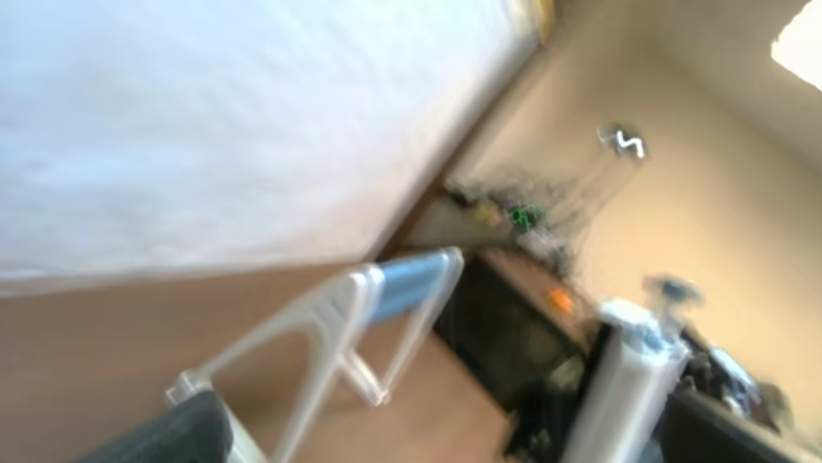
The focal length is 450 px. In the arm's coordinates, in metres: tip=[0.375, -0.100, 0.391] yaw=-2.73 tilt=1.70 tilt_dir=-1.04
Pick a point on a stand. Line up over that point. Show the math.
Stand: at (346, 332)
Going straight down, the gripper lands: below the picture
Error right in the picture ≈ 0.017 m
Error up in the picture ≈ 0.316 m
Picture right, in the arm's axes = (cos(yaw), sin(yaw)) = (cos(-2.73), sin(-2.73)) = (-0.916, -0.400)
Picture up, in the arm's axes = (-sin(yaw), cos(yaw)) = (0.400, -0.916)
Move = error right × picture right + error up × picture up = 0.017 × (-0.916, -0.400) + 0.316 × (0.400, -0.916) = (0.111, -0.296) m
Goal = tip + move = (0.375, -0.100) + (0.111, -0.296) = (0.486, -0.396) m
Distance to move = √(0.111² + (-0.296)²) = 0.316 m
Lined up to begin with (within 0.02 m)? 0.316 ≥ 0.02, so no
